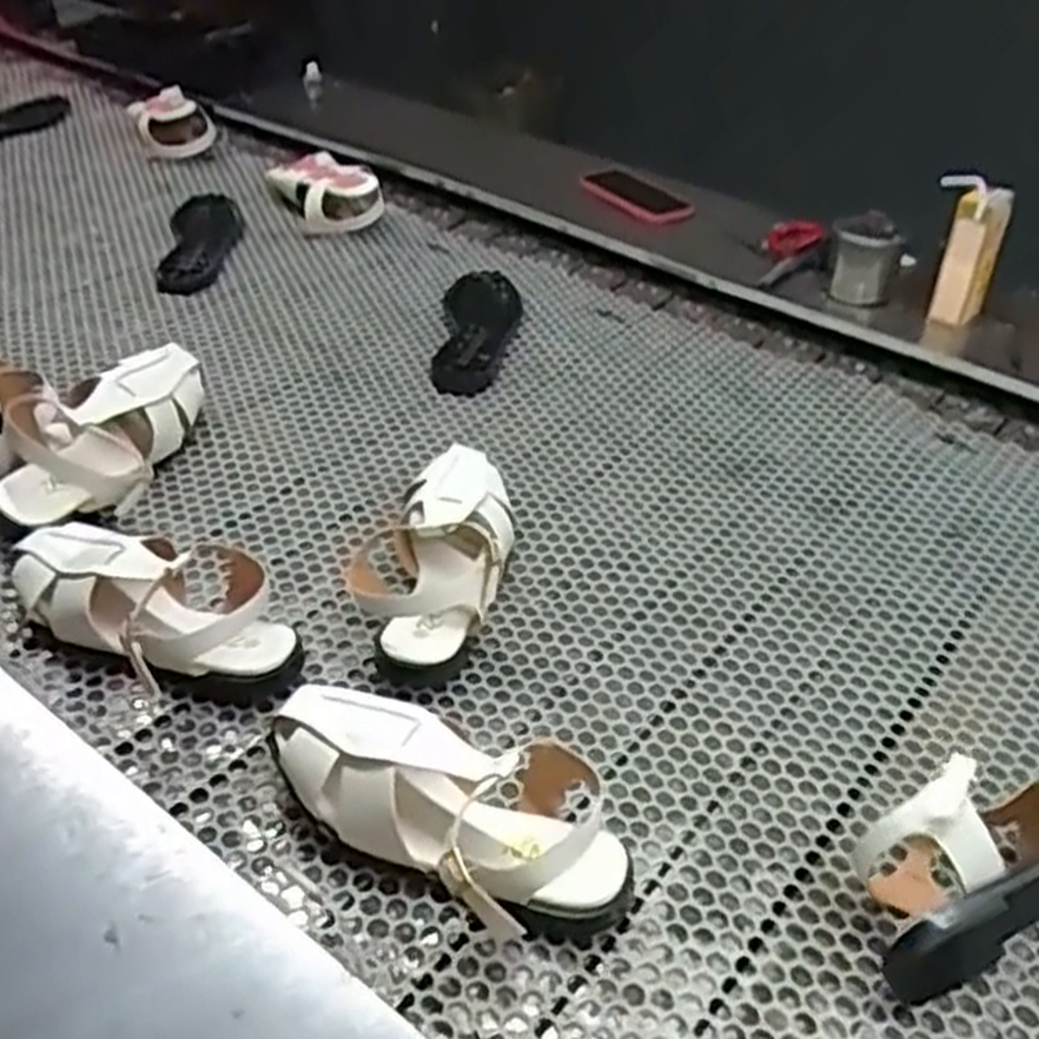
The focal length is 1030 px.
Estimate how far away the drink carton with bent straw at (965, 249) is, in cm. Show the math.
Edges: (976, 174), (963, 326)
Physical size ≈ 16.8 cm
Size in pixels = √((976 - 963)² + (326 - 174)²) = 153 px
Depth = focal length · physical size / size in pixels = 1030 · 16.8 / 153 = 113.1 cm
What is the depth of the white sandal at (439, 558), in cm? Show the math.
Edges: (487, 458), (378, 667)
Physical size ≈ 18.0 cm
Size in pixels = √((487 - 378)² + (667 - 458)²) = 236 px
Depth = focal length · physical size / size in pixels = 1030 · 18.0 / 236 = 78.6 cm
